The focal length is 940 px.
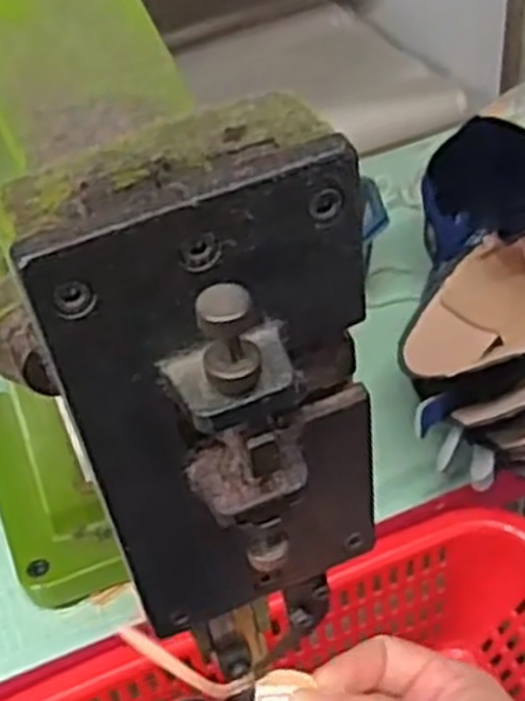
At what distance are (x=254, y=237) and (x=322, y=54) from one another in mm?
1724

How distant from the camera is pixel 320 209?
213mm

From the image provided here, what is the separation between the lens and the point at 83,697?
1.733ft

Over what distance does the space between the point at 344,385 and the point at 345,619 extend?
1.210 ft

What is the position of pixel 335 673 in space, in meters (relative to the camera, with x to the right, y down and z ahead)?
(0.028, 0.124, 0.350)

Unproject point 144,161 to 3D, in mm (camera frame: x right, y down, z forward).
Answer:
(-25, -40, 209)

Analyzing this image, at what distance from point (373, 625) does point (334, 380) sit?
396 millimetres

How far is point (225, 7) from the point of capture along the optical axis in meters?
2.017

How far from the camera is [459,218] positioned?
0.657m

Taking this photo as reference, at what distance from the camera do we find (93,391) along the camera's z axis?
0.708ft

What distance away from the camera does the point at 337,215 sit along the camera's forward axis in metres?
0.215

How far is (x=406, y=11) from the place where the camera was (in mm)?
1824

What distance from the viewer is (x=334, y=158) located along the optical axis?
207 mm

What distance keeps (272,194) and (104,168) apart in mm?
37

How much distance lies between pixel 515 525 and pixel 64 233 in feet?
1.457

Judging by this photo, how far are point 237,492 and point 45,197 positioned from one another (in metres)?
0.084

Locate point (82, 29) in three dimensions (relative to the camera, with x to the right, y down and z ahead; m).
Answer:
(-0.053, -0.094, 0.290)

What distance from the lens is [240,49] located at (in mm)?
1879
